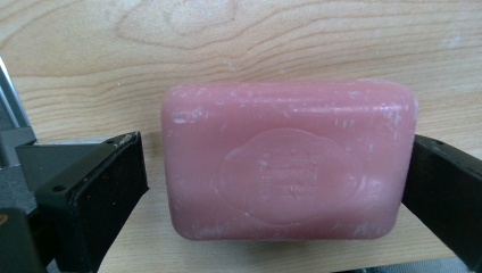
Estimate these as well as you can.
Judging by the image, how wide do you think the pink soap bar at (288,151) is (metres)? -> 0.05 m
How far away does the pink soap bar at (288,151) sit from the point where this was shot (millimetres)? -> 64 mm
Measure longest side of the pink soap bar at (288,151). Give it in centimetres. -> 7 cm
